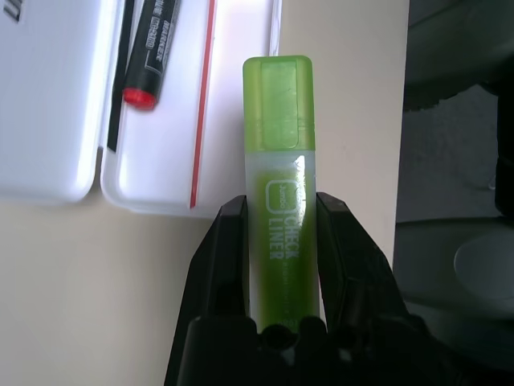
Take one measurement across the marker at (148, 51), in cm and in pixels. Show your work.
Actual size ≈ 1.9 cm
Endpoints: (132, 48), (168, 56)
Size in the image = √((168 − 132)² + (56 − 48)²) = 37 px
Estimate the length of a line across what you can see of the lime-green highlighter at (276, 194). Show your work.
Actual size ≈ 2.3 cm
Endpoints: (246, 195), (315, 193)
Size in the image = √((315 − 246)² + (195 − 193)²) = 69 px
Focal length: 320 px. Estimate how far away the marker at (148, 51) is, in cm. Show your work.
Distance from the camera = focal length × actual size / size in the image = 320 × 1.9 / 37 = 16.4 cm
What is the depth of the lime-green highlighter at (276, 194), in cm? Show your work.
Distance from the camera = focal length × actual size / size in the image = 320 × 2.3 / 69 = 10.7 cm
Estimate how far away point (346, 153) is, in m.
0.17
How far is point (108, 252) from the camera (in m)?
0.17
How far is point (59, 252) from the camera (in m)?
0.17
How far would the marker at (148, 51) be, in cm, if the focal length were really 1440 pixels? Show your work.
Distance from the camera = focal length × actual size / size in the image = 1440 × 1.9 / 37 = 73.9 cm
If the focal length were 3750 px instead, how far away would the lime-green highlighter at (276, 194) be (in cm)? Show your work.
Distance from the camera = focal length × actual size / size in the image = 3750 × 2.3 / 69 = 125.0 cm
